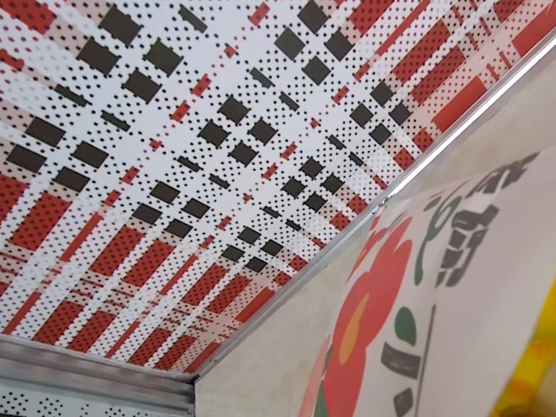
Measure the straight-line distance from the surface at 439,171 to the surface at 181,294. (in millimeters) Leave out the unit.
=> 343
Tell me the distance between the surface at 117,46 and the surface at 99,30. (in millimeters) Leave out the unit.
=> 14
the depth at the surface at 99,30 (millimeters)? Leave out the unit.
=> 399
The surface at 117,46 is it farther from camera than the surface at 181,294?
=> No
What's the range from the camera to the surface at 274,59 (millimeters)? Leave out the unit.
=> 425
